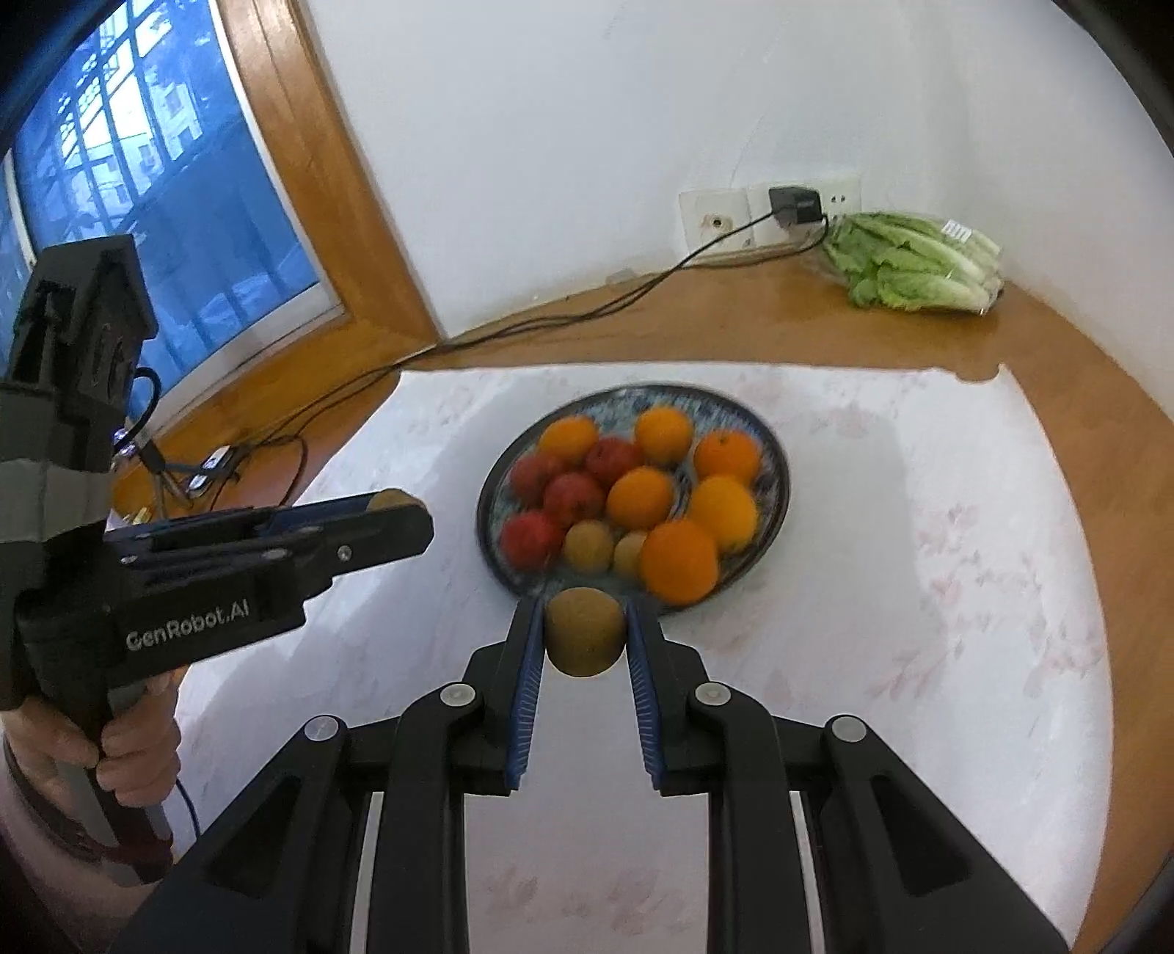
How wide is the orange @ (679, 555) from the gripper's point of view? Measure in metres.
0.032 m

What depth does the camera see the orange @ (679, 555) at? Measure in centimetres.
17.8 cm

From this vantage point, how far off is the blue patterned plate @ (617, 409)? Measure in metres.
0.304 m

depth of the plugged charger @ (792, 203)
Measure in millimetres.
397 mm

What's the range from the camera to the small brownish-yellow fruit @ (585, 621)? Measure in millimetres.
112 mm

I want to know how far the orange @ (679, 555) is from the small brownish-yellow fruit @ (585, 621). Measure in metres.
0.077 m

